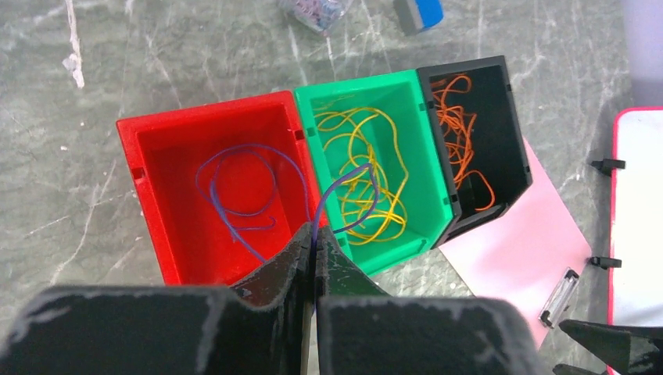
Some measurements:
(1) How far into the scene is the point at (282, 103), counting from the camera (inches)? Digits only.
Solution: 9.9
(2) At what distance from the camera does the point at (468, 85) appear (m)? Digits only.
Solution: 0.372
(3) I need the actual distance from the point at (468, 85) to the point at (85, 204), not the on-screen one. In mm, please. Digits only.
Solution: 384
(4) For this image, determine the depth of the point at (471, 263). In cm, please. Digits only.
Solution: 42.7
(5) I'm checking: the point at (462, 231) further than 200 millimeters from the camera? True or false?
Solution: true
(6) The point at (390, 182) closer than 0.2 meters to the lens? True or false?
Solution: false
